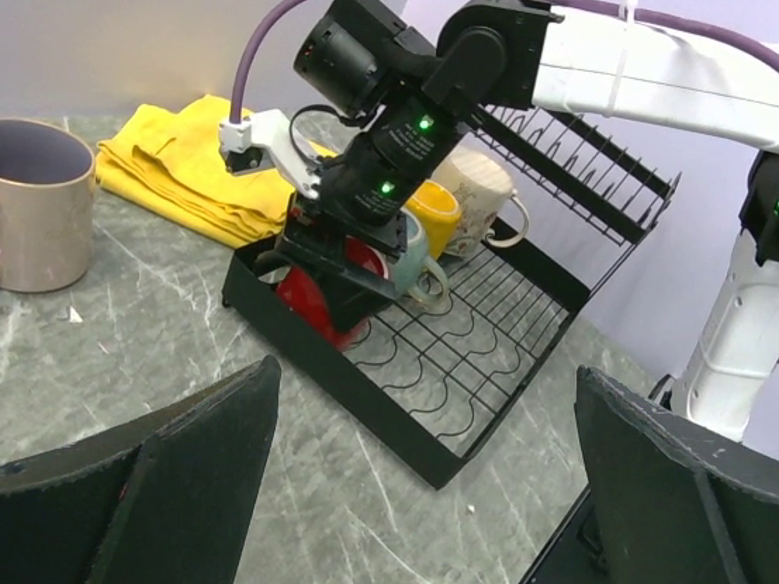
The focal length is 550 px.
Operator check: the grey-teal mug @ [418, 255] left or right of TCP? Left.
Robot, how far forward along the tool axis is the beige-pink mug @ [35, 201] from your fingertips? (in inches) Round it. 9 inches.
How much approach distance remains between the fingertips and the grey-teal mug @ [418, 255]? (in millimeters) 330 millimeters.
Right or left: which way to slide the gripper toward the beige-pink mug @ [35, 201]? Left.
